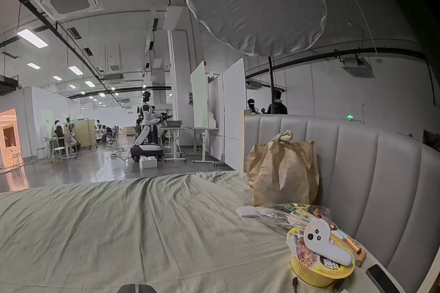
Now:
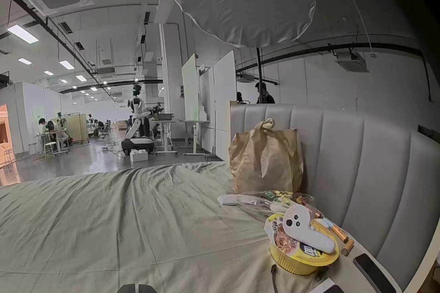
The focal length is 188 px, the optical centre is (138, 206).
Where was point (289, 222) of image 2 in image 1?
[310, 236]
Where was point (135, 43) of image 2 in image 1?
[144, 49]
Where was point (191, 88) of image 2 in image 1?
[200, 95]
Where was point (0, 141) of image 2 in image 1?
[8, 144]
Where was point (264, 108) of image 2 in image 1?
[279, 118]
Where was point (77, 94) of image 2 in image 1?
[85, 100]
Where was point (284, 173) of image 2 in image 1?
[301, 185]
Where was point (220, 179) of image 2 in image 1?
[236, 189]
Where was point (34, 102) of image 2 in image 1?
[43, 106]
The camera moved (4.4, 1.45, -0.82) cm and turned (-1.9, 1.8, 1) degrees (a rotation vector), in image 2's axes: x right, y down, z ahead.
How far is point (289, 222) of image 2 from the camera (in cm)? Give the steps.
Same point in image 1: (310, 236)
Lens distortion: too large to triangulate
Depth by eye ≈ 30.4 cm
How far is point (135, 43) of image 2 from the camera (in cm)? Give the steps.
Same point in image 1: (144, 49)
Lens distortion: too large to triangulate
Depth by eye ≈ 527.3 cm
